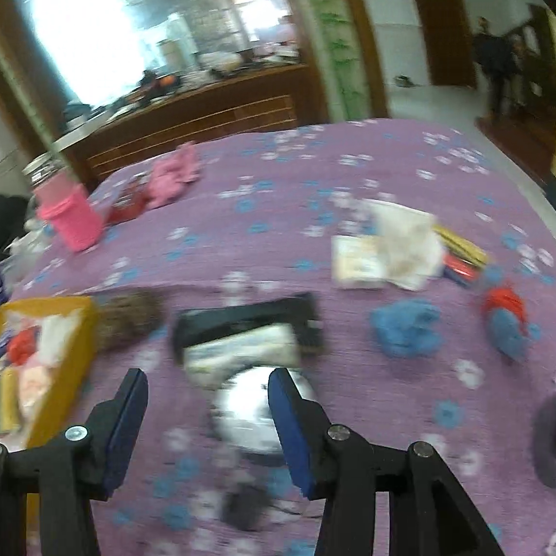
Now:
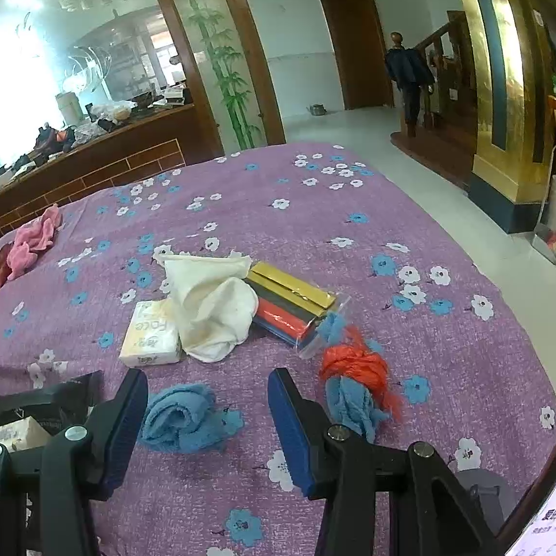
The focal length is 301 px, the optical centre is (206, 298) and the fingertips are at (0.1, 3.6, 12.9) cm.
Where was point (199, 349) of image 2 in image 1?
[402, 279]
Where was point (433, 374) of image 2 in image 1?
[543, 324]
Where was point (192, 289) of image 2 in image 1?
[408, 230]
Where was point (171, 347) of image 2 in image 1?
[382, 274]
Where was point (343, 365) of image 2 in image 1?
[505, 301]
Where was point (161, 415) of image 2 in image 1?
[411, 317]
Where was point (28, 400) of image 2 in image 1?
[258, 311]
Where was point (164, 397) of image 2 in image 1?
[409, 306]
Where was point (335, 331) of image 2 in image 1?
[496, 278]
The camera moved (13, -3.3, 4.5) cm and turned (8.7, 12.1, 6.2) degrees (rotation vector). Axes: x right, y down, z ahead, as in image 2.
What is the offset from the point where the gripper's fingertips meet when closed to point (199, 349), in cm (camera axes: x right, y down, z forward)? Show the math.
In image 1: (402, 279)
Lens distortion: too large to triangulate
Depth by eye ≈ 21.4 cm
Right of the camera = (x - centre x) × depth / focal length = (199 - 206) × 21.4 / 301 = -0.5 cm
Down from the camera = (y - centre y) × depth / focal length = (349 - 298) × 21.4 / 301 = 3.6 cm
From the fingertips = (right, down, depth) - fingertips = (-0.5, 3.6, 21.4) - (0.1, 3.6, 12.9) = (-0.6, 0.0, 8.5) cm
If I closed now, would that point be between the fingertips? no
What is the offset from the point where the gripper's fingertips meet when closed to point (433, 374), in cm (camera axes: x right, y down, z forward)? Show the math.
In image 1: (543, 324)
Lens distortion: too large to triangulate
Depth by eye ≈ 15.3 cm
Right of the camera ≈ 15.1 cm
Down from the camera ≈ 5.1 cm
From the fingertips = (right, down, depth) - fingertips = (15.1, 5.1, 15.3) - (0.1, 3.6, 12.9) = (15.0, 1.5, 2.4) cm
If I closed now, would that point be between the fingertips? no
